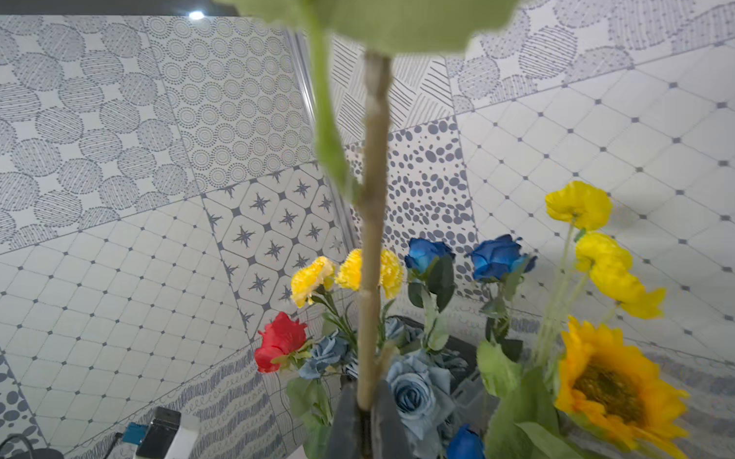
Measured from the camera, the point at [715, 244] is 37.1 centimetres away.
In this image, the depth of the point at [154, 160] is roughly 62.7 centimetres.
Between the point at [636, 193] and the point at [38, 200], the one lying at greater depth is the point at [38, 200].
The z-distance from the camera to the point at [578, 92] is 41.5 centimetres.
